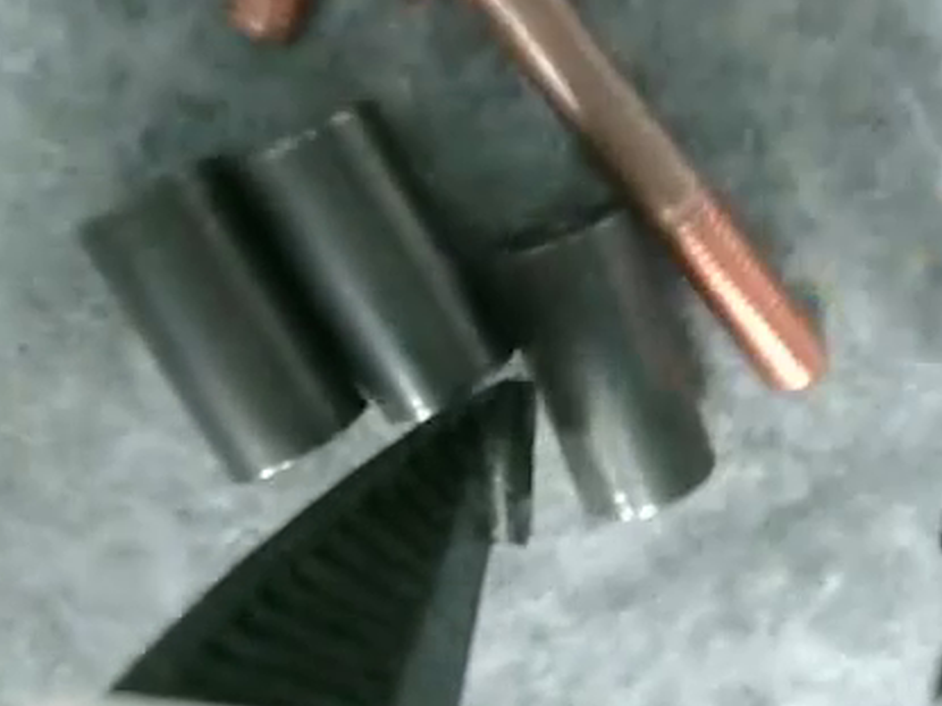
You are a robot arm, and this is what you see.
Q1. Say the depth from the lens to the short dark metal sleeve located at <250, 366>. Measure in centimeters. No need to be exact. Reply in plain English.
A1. From where the picture was taken, the short dark metal sleeve located at <250, 366> is about 12 centimeters away.

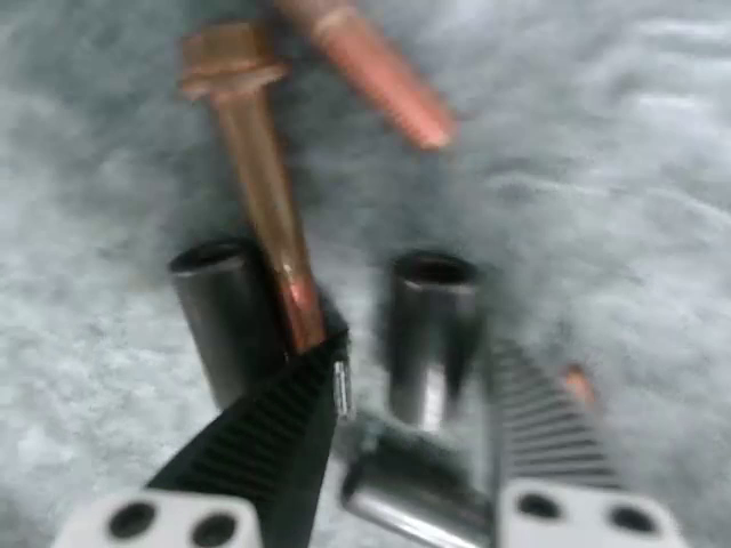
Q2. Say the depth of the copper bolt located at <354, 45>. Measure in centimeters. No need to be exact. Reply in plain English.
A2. From where the picture was taken, the copper bolt located at <354, 45> is about 9 centimeters away.

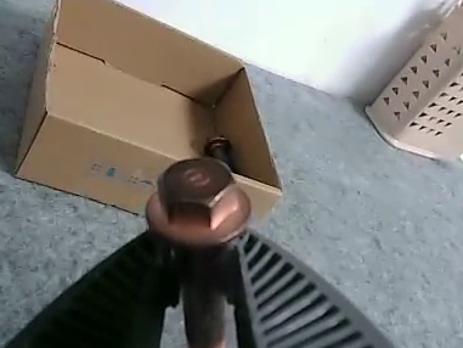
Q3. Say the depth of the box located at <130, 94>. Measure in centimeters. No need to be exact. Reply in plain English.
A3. From where the picture was taken, the box located at <130, 94> is about 42 centimeters away.

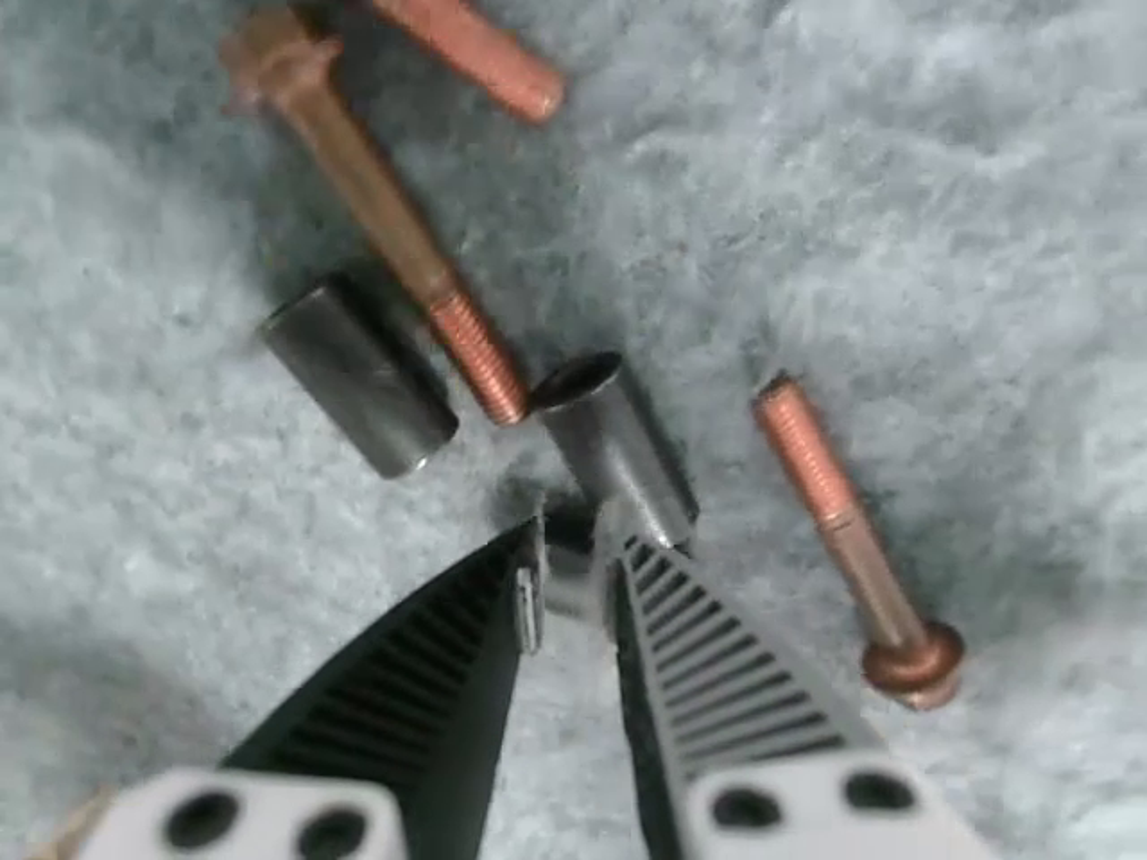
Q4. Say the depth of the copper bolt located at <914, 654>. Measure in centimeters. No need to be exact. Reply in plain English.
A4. From where the picture was taken, the copper bolt located at <914, 654> is about 16 centimeters away.

